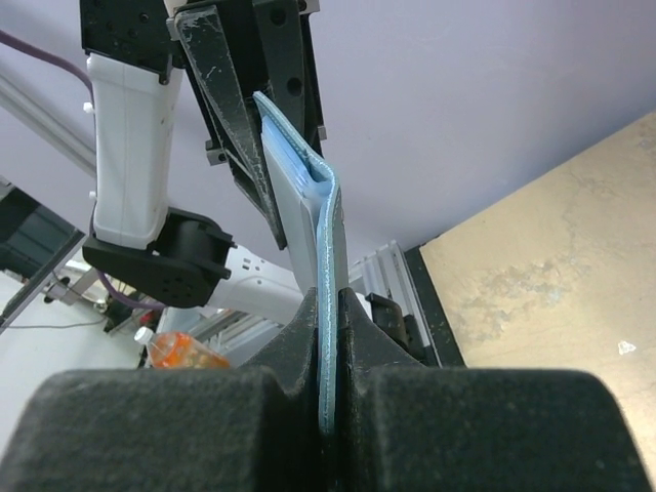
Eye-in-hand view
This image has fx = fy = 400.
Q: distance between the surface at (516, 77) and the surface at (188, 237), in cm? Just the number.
54.4

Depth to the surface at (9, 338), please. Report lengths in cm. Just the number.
234.8

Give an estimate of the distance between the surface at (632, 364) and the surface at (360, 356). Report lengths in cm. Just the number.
49.4

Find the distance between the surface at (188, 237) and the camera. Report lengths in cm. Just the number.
42.4

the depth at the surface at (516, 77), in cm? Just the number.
62.2

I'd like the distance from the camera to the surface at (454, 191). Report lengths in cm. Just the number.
74.5

